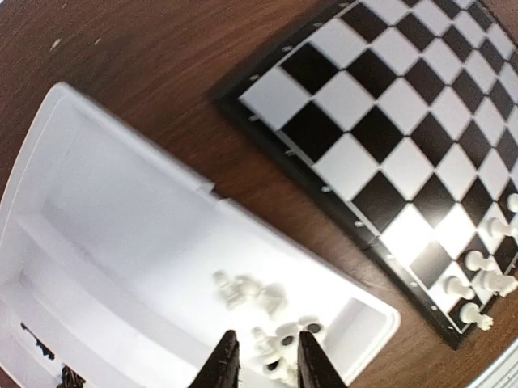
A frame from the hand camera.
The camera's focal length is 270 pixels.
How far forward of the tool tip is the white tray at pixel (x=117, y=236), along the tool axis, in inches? Approximately 3.5 in.
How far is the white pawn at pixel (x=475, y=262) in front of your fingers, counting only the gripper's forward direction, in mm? Estimated 70 mm.
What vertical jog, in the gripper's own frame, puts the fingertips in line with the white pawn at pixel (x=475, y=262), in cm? Go 2.4 cm down.
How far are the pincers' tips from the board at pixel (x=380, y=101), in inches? roughly 6.3 in
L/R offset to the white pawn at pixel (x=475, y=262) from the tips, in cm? 16.0 cm to the right, more or less.
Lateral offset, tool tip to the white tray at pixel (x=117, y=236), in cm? My estimate is 11.1 cm to the left.
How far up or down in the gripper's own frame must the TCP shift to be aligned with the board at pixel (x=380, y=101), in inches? You'd move 3.2 in up.
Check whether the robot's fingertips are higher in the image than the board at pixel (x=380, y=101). No.
